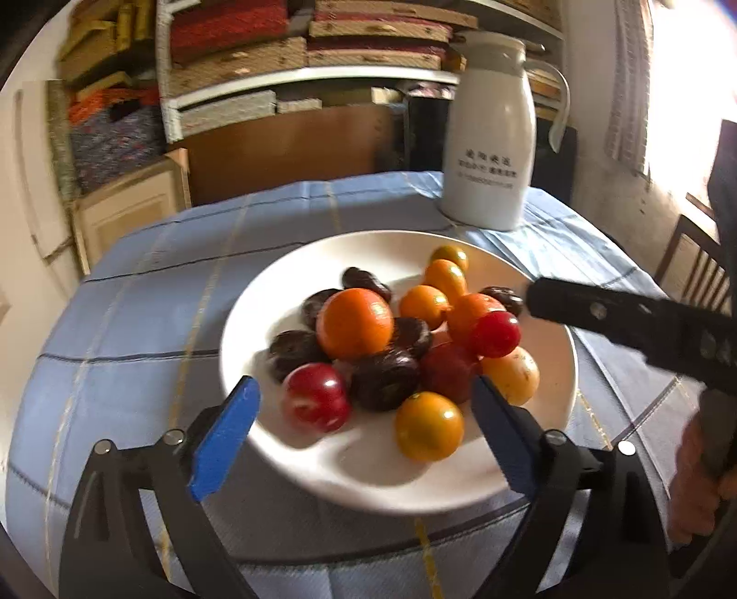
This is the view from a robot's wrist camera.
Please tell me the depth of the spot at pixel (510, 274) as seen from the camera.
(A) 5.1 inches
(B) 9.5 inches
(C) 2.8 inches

(B)

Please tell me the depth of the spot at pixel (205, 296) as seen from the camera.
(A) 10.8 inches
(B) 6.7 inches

(A)

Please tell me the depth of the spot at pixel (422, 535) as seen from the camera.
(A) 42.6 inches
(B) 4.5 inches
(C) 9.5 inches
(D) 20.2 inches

(B)

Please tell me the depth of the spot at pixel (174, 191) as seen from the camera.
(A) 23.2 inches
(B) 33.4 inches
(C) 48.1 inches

(B)

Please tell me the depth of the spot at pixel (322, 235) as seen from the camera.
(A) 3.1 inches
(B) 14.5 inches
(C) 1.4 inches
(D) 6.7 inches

(B)

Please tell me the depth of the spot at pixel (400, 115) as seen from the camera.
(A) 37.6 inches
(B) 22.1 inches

(A)

